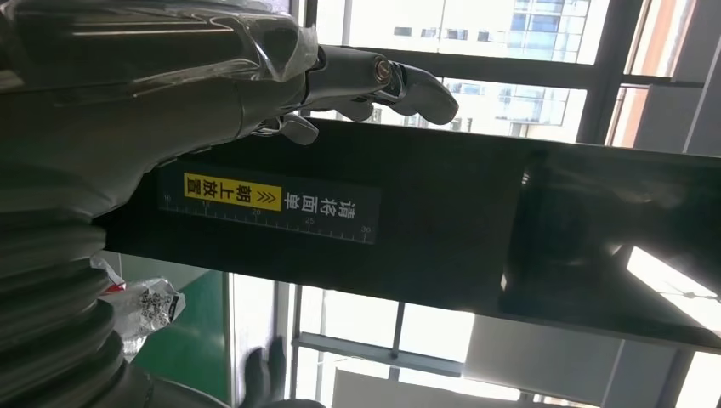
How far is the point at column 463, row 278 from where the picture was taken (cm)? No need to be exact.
~29 cm
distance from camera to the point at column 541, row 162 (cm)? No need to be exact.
~26 cm
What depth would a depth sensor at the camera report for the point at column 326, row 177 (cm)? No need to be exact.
~29 cm
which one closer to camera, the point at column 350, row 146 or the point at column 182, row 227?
The point at column 350, row 146
